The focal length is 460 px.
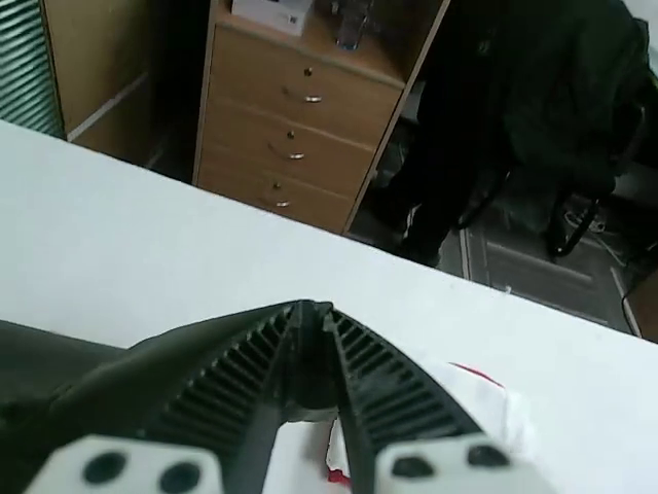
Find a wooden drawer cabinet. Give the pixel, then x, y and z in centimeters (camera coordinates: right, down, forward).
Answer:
(299,135), at (-11.7, -33.2, 137.2)

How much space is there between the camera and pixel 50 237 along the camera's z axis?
455 millimetres

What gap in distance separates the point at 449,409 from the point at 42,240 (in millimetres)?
474

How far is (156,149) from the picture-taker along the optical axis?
1.709 metres

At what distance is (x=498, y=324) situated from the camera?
21.27 inches

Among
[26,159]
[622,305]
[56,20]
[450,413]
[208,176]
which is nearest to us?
[450,413]

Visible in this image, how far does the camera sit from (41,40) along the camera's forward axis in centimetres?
102.6

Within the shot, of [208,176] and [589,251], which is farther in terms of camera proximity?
[589,251]

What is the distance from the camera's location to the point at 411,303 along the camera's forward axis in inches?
20.65

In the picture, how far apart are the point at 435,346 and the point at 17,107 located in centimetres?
103.3

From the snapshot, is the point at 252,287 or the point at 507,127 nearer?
the point at 252,287

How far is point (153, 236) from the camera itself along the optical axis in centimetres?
49.1

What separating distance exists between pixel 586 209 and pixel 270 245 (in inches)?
74.10

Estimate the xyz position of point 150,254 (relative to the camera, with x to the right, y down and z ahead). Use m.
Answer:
(-0.192, 0.007, 0.473)

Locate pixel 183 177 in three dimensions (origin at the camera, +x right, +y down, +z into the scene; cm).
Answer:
(-55.4, -24.9, 165.5)

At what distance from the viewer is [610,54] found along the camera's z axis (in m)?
1.314

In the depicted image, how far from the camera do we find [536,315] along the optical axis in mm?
570

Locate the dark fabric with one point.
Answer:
(62, 372)

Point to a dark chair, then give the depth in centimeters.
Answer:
(555, 93), 136.4 centimeters

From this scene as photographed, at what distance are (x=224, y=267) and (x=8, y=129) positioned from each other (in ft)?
1.036
